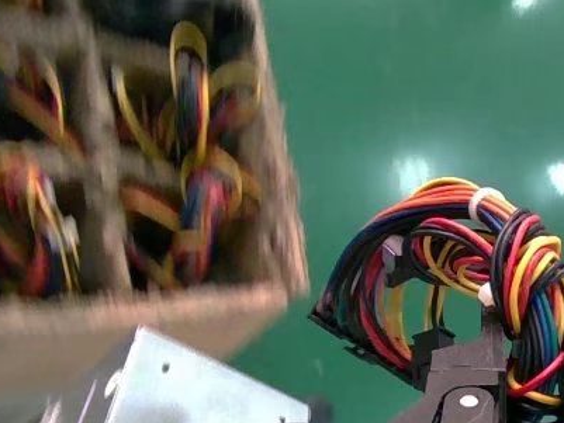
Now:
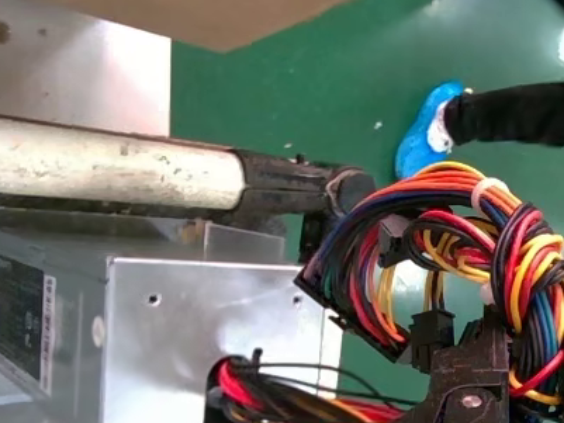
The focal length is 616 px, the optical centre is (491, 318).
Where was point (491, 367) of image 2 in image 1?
on the gripper
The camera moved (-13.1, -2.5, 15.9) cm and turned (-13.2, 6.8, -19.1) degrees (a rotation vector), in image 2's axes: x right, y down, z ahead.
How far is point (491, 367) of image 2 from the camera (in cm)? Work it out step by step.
Match in image 1: it moves with the camera, so can't triangulate
Depth ≈ 12.6 cm
